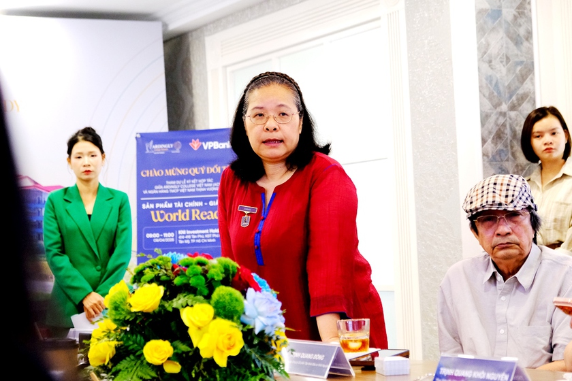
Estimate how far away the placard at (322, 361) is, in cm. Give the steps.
Edges: (282, 357), (350, 364)
Physical size ≈ 16.4 cm
Apparent size = √((350 - 282)² + (364 - 357)²) = 68 px
Focal length ≈ 1320 px
Depth = focal length · physical size / apparent size = 1320 · 16.4 / 68 = 318.4 cm
